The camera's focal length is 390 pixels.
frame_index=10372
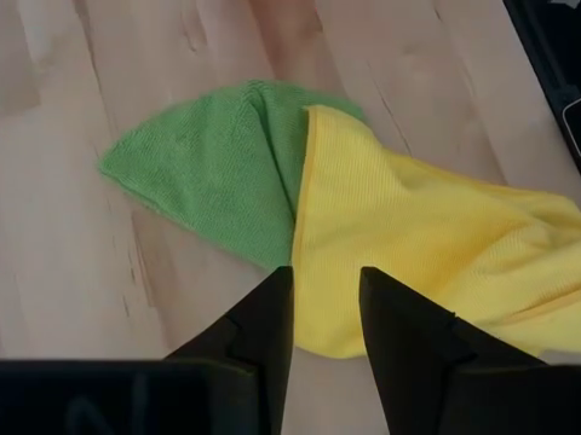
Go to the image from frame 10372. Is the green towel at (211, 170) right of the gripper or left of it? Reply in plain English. From what I can see, left.
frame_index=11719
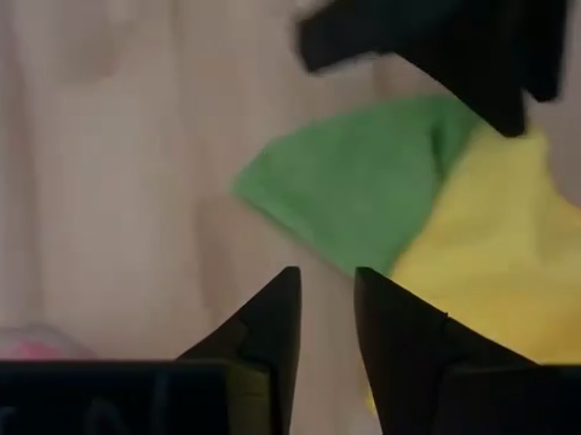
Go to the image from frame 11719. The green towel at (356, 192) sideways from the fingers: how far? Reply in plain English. Approximately 0.023 m right.
